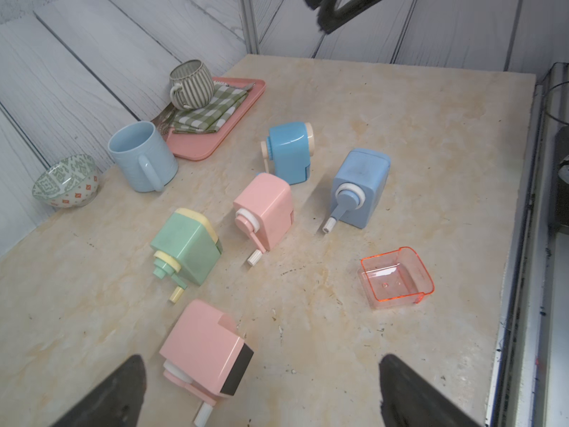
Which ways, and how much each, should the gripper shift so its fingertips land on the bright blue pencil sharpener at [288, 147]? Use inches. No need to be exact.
right by 2 inches, up by 1 inch, forward by 12 inches
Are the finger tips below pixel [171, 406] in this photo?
no
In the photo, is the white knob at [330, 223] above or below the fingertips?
above
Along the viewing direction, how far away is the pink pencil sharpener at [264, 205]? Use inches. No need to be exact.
11 inches
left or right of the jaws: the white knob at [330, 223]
right
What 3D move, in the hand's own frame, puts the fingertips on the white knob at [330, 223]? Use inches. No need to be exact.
right by 4 inches, down by 2 inches, forward by 9 inches
